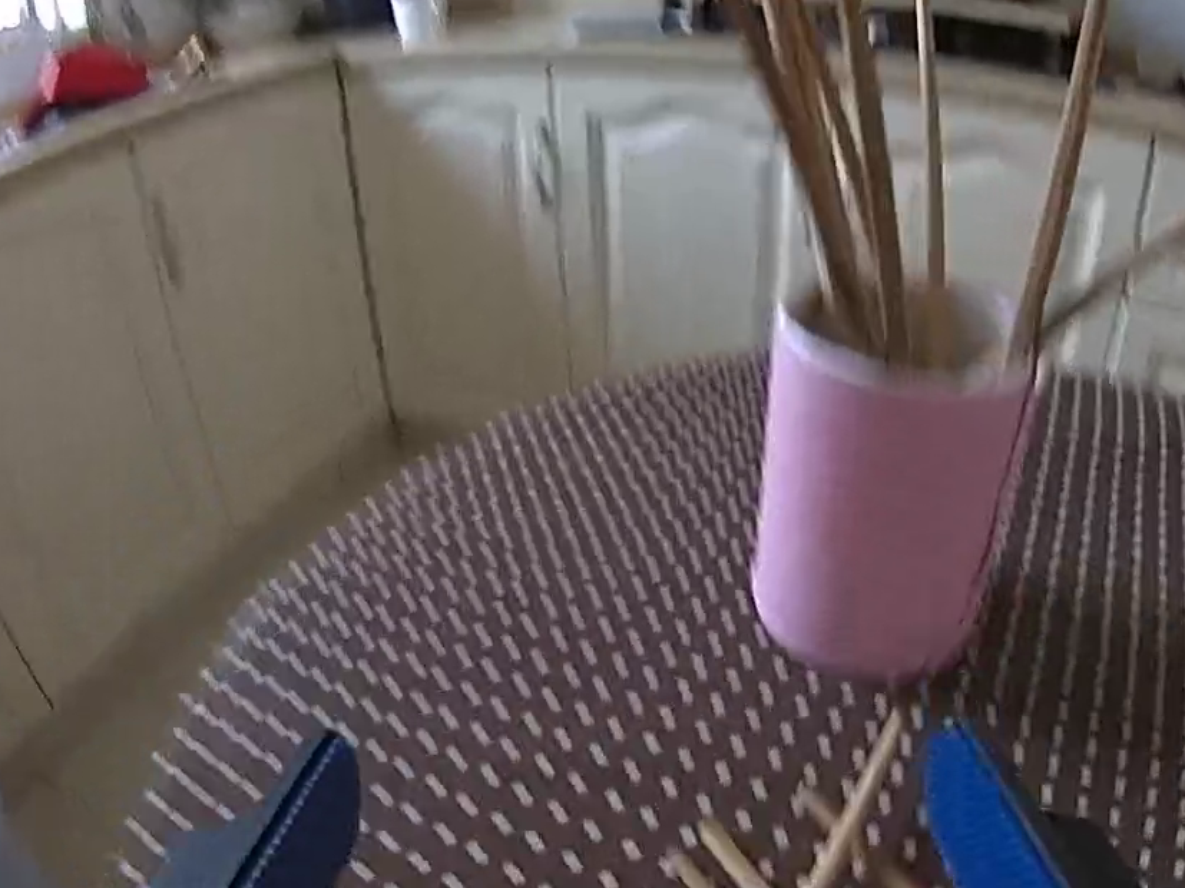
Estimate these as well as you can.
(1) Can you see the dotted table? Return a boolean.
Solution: true
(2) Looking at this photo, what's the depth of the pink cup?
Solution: 242 millimeters
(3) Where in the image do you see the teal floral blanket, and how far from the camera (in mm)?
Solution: There isn't a teal floral blanket in this view.
